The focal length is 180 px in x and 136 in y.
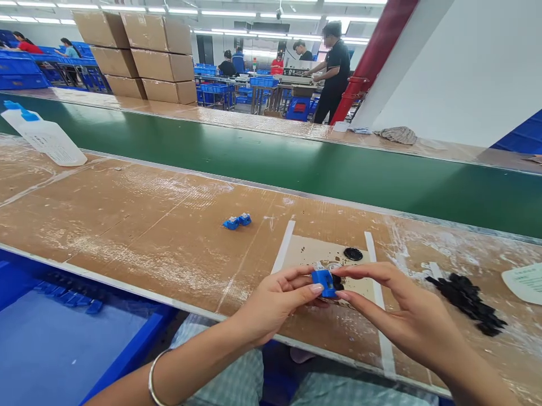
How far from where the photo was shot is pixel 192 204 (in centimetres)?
44.2

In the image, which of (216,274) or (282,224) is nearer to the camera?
(216,274)

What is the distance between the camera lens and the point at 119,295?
414mm

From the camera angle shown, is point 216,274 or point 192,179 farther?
point 192,179

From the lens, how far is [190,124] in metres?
1.903

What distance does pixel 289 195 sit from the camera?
1.714 ft

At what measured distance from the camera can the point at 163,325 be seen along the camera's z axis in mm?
388

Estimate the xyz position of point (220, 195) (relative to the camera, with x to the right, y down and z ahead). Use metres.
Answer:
(-0.140, -0.027, 0.485)

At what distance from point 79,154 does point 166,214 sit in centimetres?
42.5

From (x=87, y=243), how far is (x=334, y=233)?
526 mm

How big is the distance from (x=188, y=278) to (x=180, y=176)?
39.4 centimetres

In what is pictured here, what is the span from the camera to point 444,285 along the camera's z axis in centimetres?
36.0

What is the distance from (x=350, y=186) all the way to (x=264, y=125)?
105.0 cm

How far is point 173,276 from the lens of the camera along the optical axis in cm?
29.4

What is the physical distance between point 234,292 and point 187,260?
11.4cm

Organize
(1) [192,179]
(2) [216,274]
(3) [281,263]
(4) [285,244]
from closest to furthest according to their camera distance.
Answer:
1. (2) [216,274]
2. (3) [281,263]
3. (4) [285,244]
4. (1) [192,179]

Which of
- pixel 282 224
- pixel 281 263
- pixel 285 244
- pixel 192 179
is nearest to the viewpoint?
pixel 281 263

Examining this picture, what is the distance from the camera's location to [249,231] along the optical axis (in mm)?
399

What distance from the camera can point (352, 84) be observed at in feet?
5.238

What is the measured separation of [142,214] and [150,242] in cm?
10.3

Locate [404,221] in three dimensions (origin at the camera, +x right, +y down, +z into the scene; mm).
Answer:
(346, 64, 507)

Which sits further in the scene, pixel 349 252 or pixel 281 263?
pixel 349 252

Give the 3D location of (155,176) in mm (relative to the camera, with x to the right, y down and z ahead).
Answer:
(-353, -106, 521)
